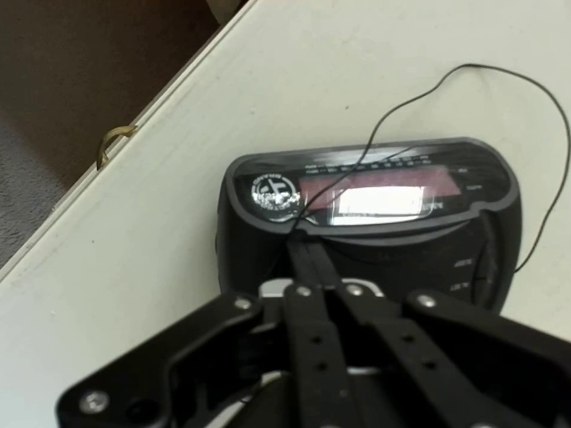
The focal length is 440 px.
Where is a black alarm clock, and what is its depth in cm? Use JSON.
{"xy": [409, 211], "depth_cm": 18.4}
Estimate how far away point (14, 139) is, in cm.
80.9
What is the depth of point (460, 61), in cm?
21.1
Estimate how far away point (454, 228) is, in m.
0.183
